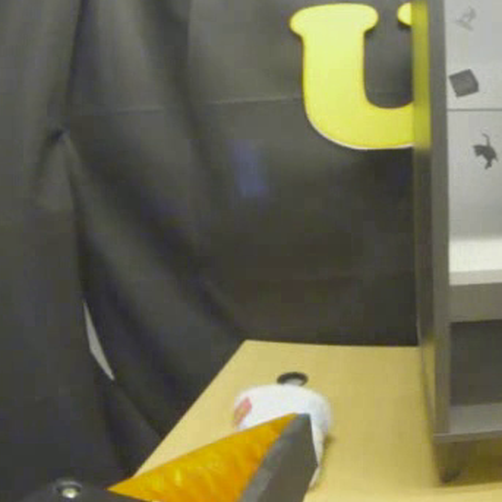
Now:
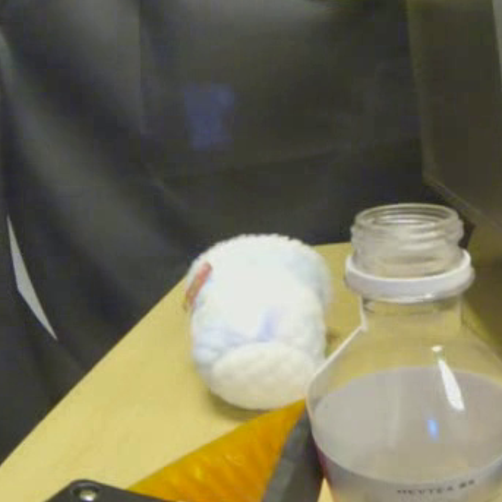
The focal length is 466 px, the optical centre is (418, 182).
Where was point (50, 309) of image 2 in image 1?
[113, 365]
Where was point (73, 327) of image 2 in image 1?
[132, 380]
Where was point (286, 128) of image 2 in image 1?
[316, 254]
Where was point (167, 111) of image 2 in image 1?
[218, 230]
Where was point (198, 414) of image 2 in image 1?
hidden
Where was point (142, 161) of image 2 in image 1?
[197, 266]
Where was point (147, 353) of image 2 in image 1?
[201, 436]
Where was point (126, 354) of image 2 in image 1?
[186, 434]
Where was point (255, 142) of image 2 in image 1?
[291, 263]
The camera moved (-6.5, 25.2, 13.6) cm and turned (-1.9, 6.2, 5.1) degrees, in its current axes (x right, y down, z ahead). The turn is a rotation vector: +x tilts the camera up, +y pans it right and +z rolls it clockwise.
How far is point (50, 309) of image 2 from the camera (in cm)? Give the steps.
Same point in image 1: (113, 365)
Lens distortion: too large to triangulate
Depth ≈ 64.1 cm
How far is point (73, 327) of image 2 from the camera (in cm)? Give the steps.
Same point in image 1: (132, 380)
Lens distortion: too large to triangulate
Depth ≈ 65.7 cm
